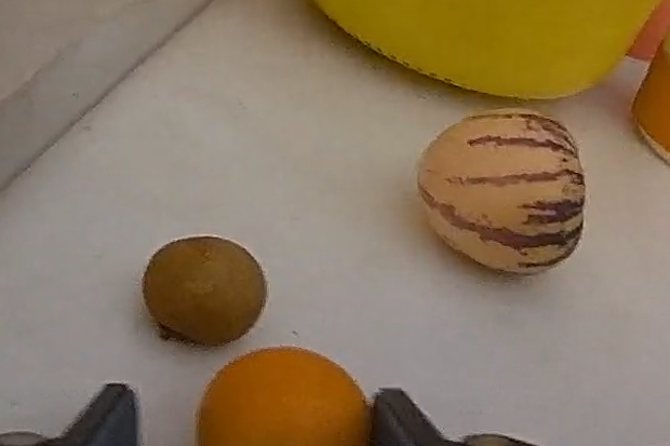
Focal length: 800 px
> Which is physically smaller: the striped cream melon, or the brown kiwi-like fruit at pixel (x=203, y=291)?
The brown kiwi-like fruit.
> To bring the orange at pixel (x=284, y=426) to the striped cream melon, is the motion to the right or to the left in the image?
Right.
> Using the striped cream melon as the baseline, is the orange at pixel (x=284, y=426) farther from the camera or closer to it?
Closer.
